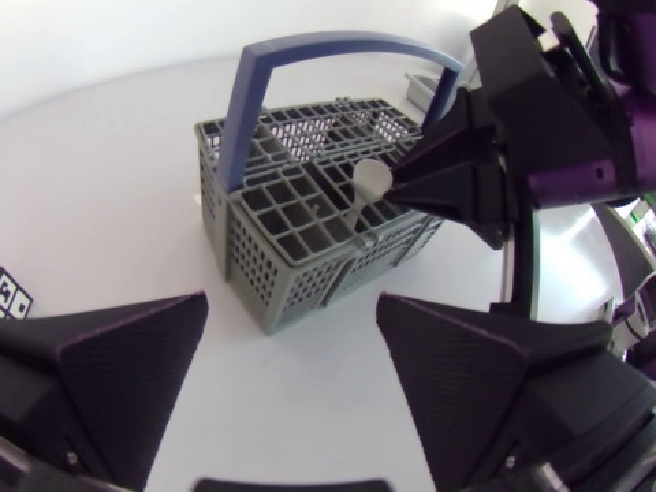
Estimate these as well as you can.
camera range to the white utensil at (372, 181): 201mm.
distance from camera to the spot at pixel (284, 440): 208mm.
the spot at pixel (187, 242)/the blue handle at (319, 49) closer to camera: The blue handle at (319, 49).
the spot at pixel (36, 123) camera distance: 307mm.
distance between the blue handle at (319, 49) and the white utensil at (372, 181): 93mm.
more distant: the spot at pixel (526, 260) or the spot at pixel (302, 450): The spot at pixel (302, 450).
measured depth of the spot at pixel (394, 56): 881mm.
